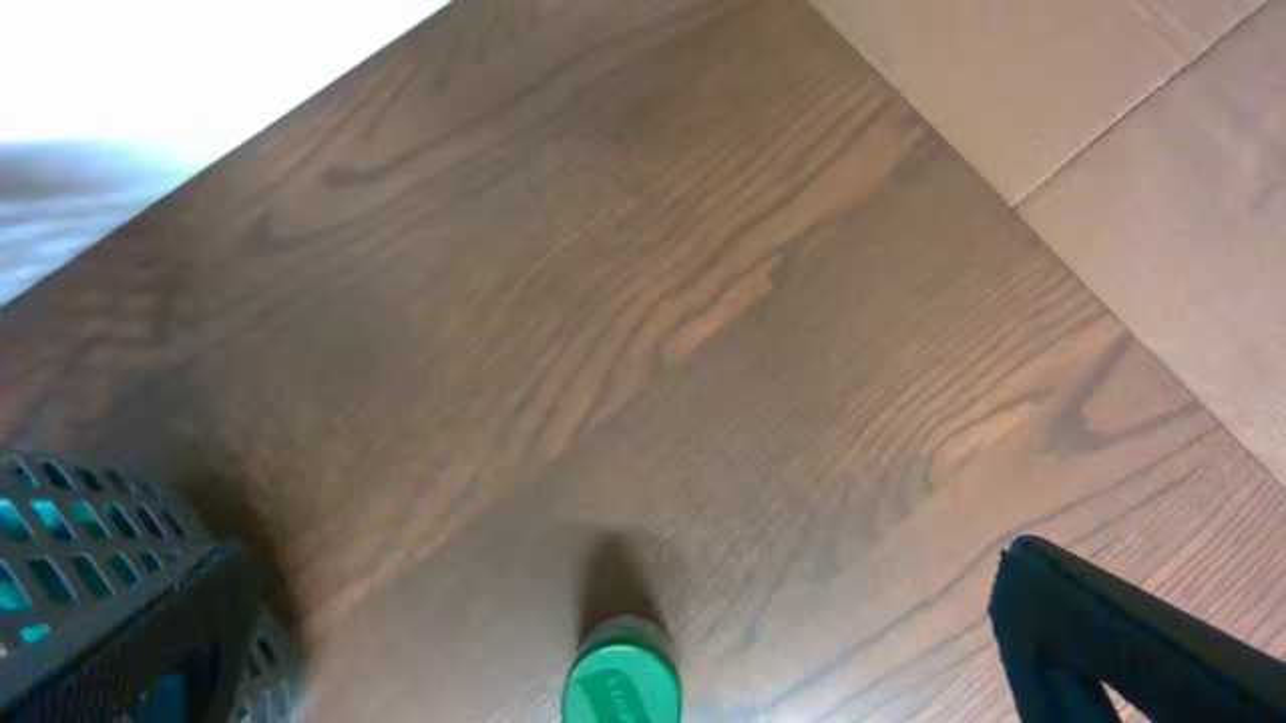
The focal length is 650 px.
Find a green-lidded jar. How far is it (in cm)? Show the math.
Pixel: (623, 689)
Endpoints: (571, 669), (676, 669)
Size in the image = 676 - 571 = 105 px
Actual size ≈ 5.7 cm
Distance from the camera = focal length × actual size / size in the image = 650 × 5.7 / 105 = 35.3 cm
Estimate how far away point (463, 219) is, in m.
0.497
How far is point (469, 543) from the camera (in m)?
0.450
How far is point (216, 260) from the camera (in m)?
0.498
